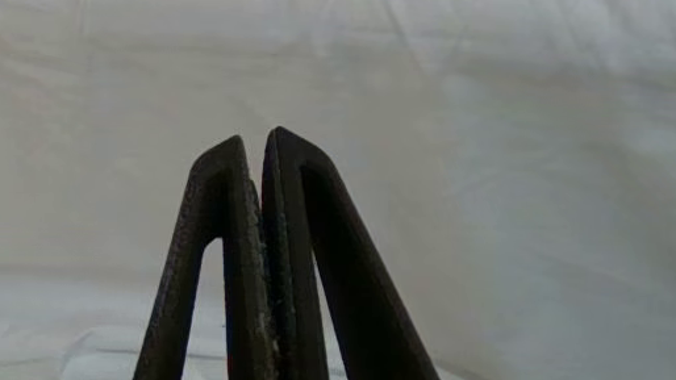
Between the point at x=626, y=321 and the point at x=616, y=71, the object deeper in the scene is the point at x=626, y=321.
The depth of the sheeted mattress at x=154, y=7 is 378 mm.
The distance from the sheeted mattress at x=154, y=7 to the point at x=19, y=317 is 228 mm.
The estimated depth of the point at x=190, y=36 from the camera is 385 mm.
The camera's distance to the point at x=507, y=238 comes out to 446 mm.
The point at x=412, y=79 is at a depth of 396 mm.
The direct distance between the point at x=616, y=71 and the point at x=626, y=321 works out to 150 mm.
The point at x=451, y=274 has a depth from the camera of 459 mm.
